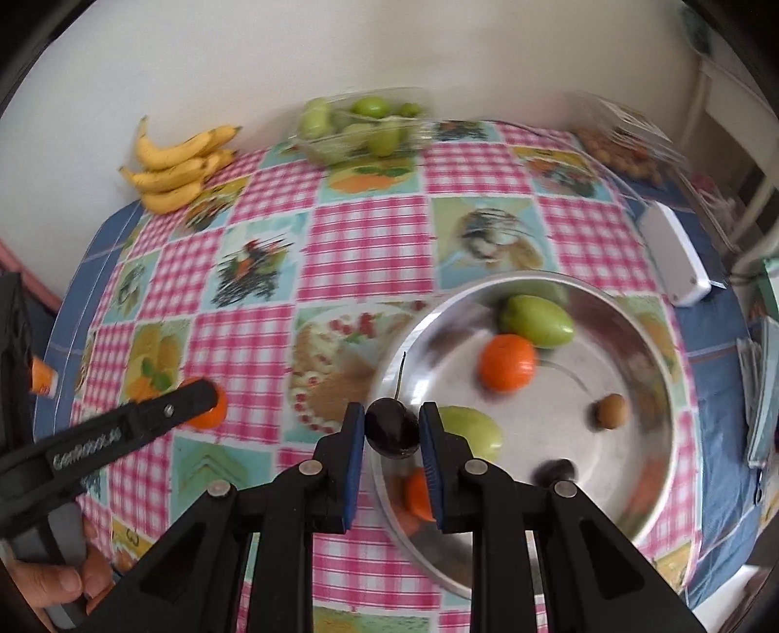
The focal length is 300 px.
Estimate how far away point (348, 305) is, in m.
0.25
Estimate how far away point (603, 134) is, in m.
0.31
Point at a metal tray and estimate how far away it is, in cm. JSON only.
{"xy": [626, 467], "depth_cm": 15.8}
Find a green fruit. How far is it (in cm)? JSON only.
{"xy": [531, 317], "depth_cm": 19.1}
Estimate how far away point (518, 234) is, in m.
0.26
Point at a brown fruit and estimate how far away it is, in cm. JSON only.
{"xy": [612, 414], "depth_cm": 16.6}
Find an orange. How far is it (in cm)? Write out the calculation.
Location: (507, 363)
Edges: (501, 392), (513, 334)
Span in pixels = √((513 - 501)² + (392 - 334)²) = 59 px
Real span ≈ 3.9 cm
Distance = focal length · real span / span in pixels = 300 · 3.9 / 59 = 19.8 cm
